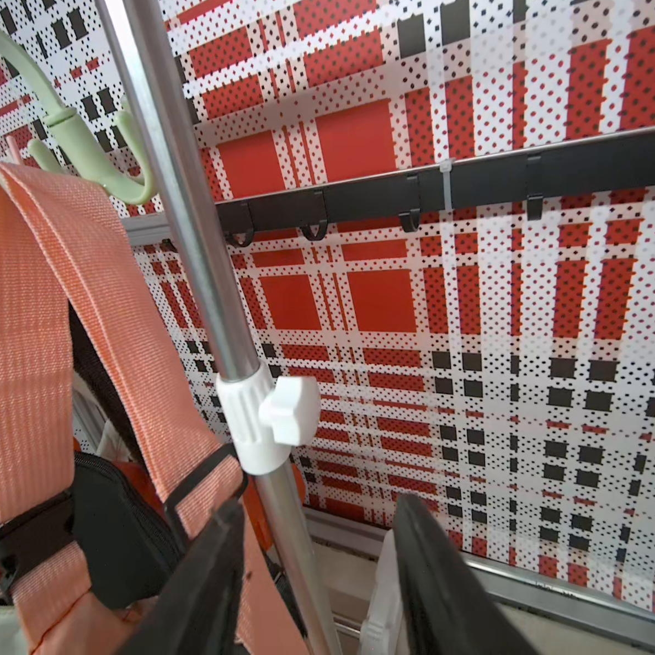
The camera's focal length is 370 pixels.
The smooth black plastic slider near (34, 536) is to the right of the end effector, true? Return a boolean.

False

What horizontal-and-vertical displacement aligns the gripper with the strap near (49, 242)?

Slide 0.113 m left and 0.045 m up.

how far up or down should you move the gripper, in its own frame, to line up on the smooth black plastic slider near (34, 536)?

Approximately 0.120 m down.

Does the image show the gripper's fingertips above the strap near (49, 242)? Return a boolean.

False.

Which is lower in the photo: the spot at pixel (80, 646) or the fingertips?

The spot at pixel (80, 646) is lower in the photo.

